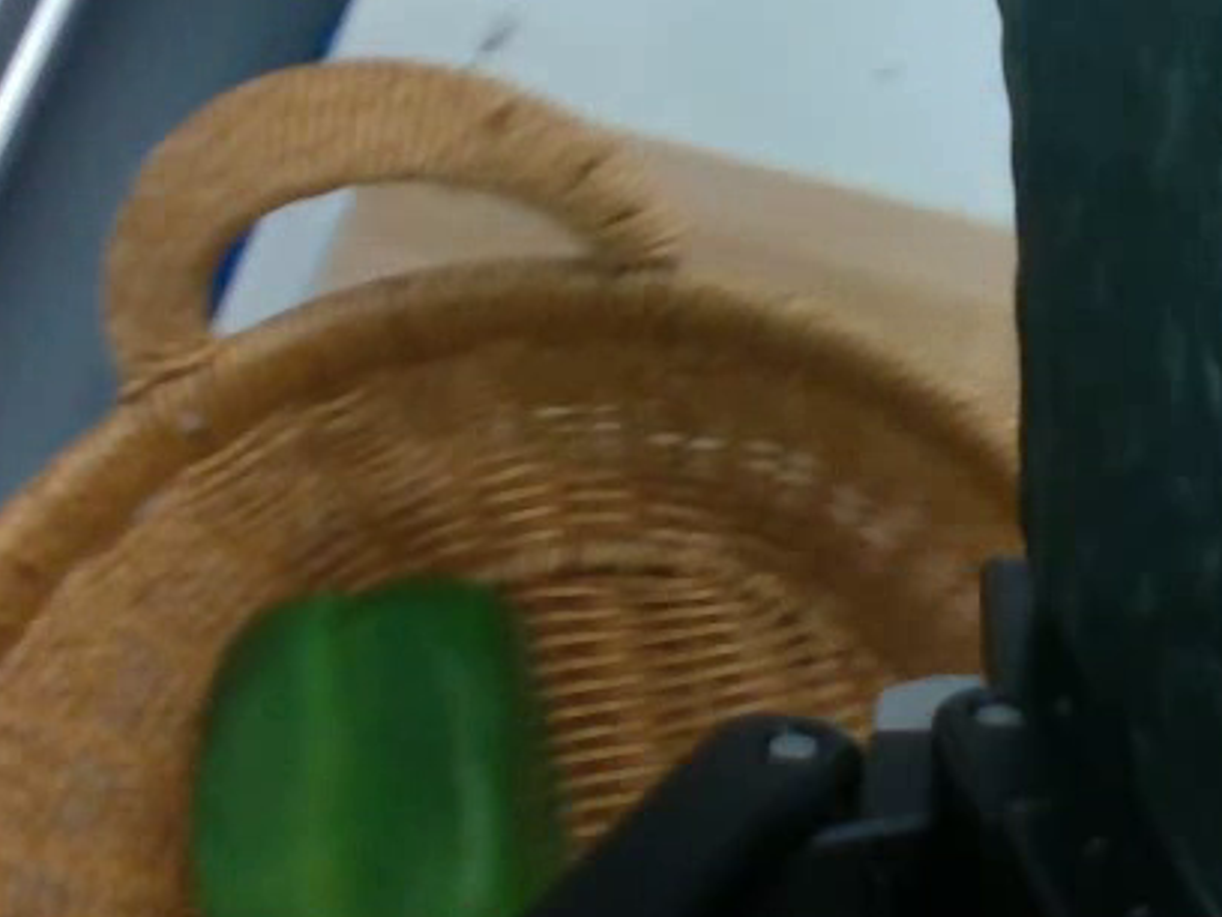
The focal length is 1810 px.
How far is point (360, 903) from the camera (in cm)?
32.9
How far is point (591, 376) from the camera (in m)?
0.38
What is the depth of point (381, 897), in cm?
32.9
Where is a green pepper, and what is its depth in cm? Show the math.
Location: (360, 795)
Edges: (188, 837), (555, 781)
Apparent size = sqrt((555 - 188)^2 + (837 - 781)^2) = 371 px
Actual size: about 6.8 cm
Depth = focal length * actual size / apparent size = 1810 * 6.8 / 371 = 33.2 cm
